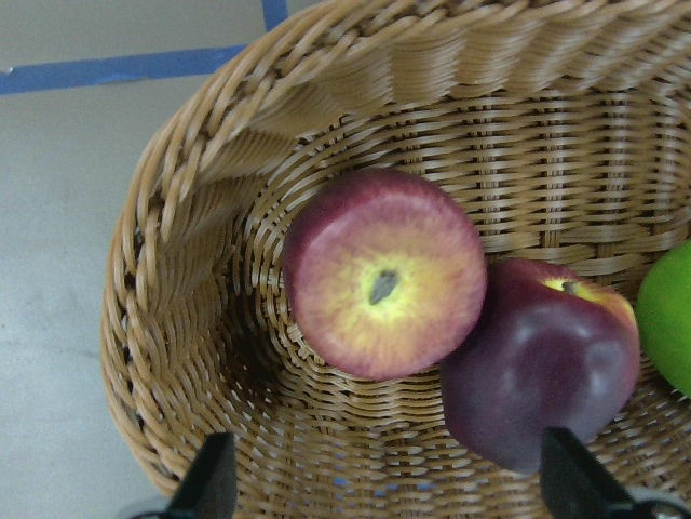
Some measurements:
is the green apple at x=663, y=303 left of the jaws
(yes/no)
=> No.
Which direction and how far sideways to align the fingertips with the red apple at x=384, y=269? Tell me briefly.
=> 0.001m right, roughly.
What's the approach-axis offset to the green apple at x=663, y=303 from the fingertips? Tell me briefly.
=> Still 0.071m.
Looking at the wrist camera feed, what's the up/down separation between the green apple at x=663, y=303 and the gripper's pointing line? Tell me briefly.
=> 0.030m up in the tool frame.
Quick one: depth of the red apple at x=384, y=269? Answer in a sentence.
=> I'd estimate 0.174m.
